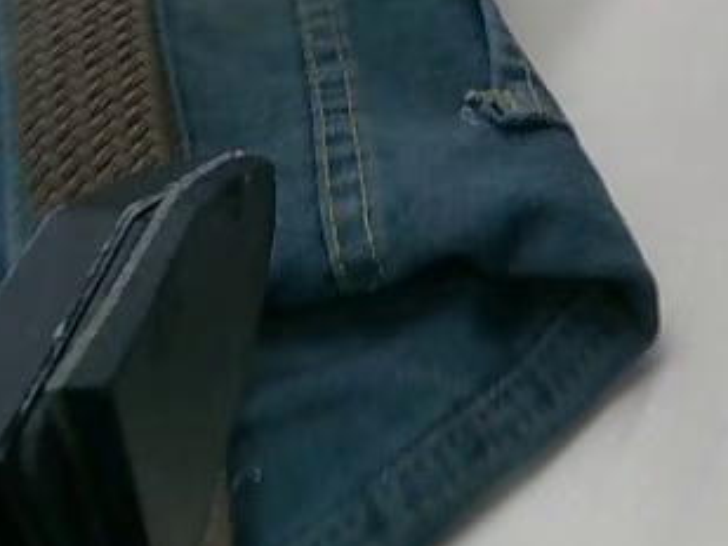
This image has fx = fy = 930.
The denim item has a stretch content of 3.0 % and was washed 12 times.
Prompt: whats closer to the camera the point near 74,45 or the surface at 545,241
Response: surface at 545,241

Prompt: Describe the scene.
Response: A folded piece of blue denim with visible stitching lies on a pale, plain surface. A brown woven-textured strip runs along the upper left. Dark gripper fingers reach in from the lower left, over the fabric.

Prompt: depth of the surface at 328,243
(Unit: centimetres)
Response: 19.7

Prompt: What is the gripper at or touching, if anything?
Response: It's over the blue denim; contact is unclear.

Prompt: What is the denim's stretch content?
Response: 3.0 %

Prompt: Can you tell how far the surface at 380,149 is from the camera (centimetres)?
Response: 20.9

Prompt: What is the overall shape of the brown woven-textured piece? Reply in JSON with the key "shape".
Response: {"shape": "long strip"}

